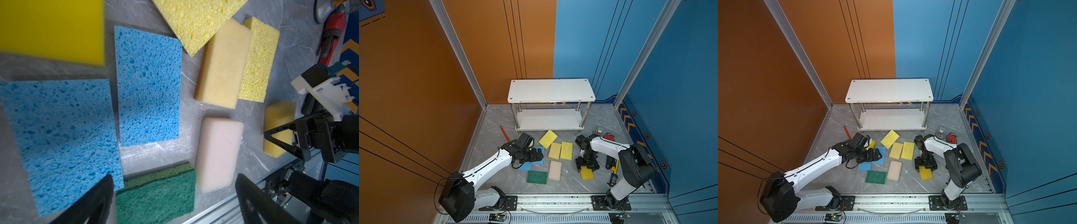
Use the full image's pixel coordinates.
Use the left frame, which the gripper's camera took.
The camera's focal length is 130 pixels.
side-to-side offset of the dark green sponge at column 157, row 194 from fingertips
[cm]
2.2 to the left
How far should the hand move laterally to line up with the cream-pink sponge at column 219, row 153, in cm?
7.3 to the right
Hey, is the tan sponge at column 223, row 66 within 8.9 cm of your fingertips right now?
Nope
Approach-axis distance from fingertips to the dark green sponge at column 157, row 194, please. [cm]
4.4
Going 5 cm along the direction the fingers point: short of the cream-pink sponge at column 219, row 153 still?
Yep
